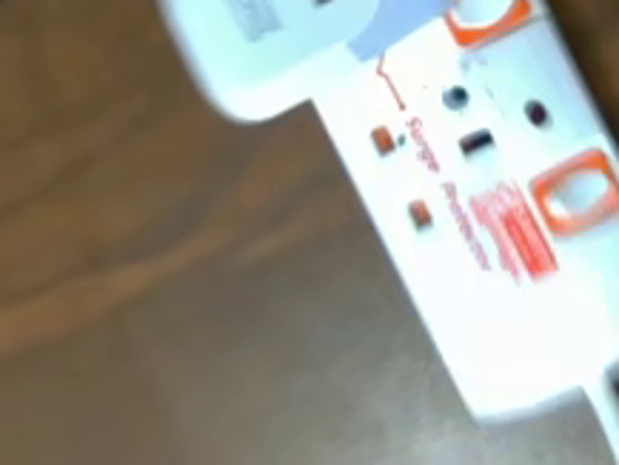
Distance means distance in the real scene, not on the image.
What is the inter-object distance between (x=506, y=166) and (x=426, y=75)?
32 mm

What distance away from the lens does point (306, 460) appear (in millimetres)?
310

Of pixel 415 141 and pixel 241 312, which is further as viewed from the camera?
pixel 241 312

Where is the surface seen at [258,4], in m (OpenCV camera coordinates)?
(-0.012, -0.054, 0.216)

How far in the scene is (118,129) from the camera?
0.986 feet

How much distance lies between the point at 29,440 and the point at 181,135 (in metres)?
0.13

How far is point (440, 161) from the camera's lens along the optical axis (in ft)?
0.81

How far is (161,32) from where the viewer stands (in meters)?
0.29

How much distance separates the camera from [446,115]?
0.24m

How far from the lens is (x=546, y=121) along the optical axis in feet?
0.78

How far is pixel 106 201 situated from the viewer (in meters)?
0.31

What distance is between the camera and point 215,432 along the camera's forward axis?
318 mm

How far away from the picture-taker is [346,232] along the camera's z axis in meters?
0.29

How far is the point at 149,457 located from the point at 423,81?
168mm

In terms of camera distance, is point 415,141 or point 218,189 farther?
point 218,189

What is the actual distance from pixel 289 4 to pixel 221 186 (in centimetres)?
9.2

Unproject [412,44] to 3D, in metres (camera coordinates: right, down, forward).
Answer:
(0.027, -0.050, 0.241)

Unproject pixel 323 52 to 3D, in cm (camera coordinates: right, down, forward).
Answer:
(0.3, -4.3, 21.7)

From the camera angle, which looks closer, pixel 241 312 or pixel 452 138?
pixel 452 138

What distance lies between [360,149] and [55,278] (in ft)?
0.42

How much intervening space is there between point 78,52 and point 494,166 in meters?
0.14
